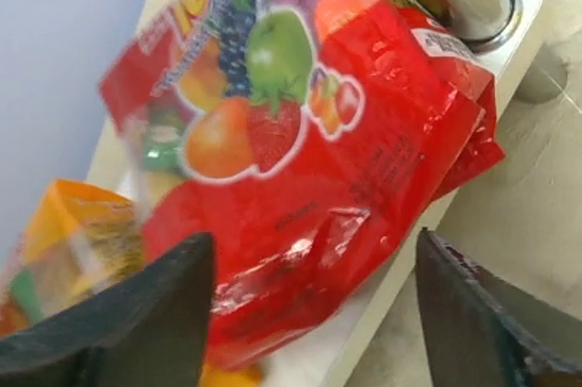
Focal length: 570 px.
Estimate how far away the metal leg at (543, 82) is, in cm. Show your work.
True span ≈ 2.3 cm
Opposite edges: (532, 103), (559, 56)
Span in the image = √((559 - 532)² + (103 - 56)²) = 54 px
Depth = focal length · true span / span in the image = 570 · 2.3 / 54 = 24.3 cm
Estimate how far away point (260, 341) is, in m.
0.19
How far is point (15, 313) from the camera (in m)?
0.25
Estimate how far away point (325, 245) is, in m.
0.18
